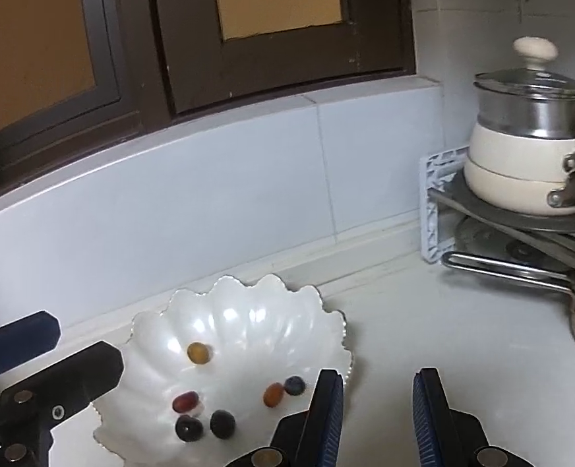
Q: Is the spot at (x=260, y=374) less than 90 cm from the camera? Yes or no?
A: yes
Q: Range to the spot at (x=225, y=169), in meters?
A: roughly 0.486 m
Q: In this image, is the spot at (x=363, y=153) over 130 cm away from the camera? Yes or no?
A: no
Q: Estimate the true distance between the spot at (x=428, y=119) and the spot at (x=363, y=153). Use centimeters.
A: roughly 10.7 cm
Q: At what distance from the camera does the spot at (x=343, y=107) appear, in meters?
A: roughly 0.491 m
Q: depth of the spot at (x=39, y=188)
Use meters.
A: roughly 0.434 m
